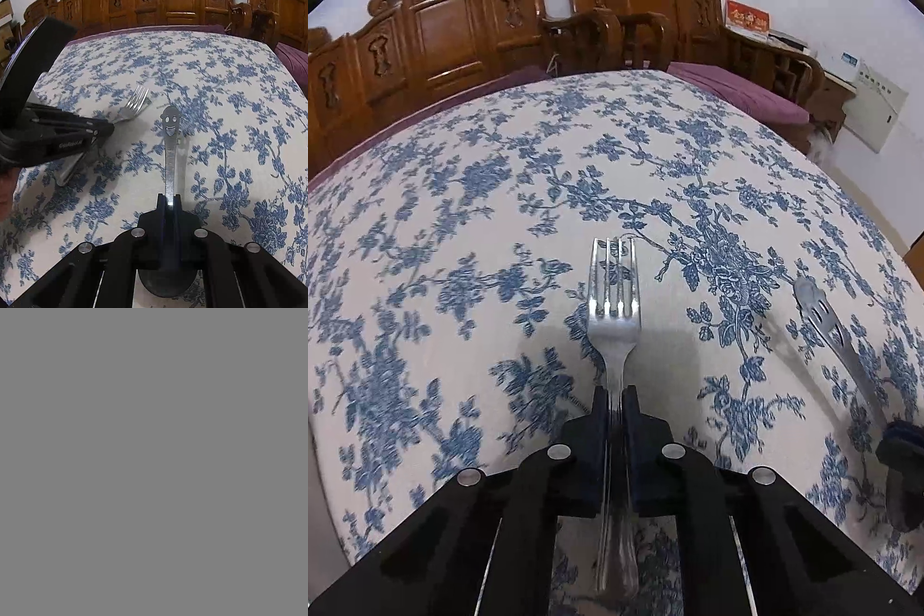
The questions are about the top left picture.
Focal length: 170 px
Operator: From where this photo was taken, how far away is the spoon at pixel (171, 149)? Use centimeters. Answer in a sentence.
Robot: In camera coordinates, the spoon at pixel (171, 149) has a depth of 14.6 cm.
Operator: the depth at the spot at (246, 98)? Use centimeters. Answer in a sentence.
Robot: The distance between the lens and the spot at (246, 98) is 23.5 cm.
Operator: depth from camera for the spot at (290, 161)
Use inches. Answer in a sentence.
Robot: Relative to the camera, the spot at (290, 161) sits at a depth of 6.4 in.
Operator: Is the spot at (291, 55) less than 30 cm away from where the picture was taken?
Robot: No
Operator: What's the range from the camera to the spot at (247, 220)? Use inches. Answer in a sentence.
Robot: From the lens, the spot at (247, 220) is about 5.4 in away.
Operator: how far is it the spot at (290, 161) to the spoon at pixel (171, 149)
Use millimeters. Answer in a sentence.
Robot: The spot at (290, 161) and the spoon at pixel (171, 149) are 160 mm apart.
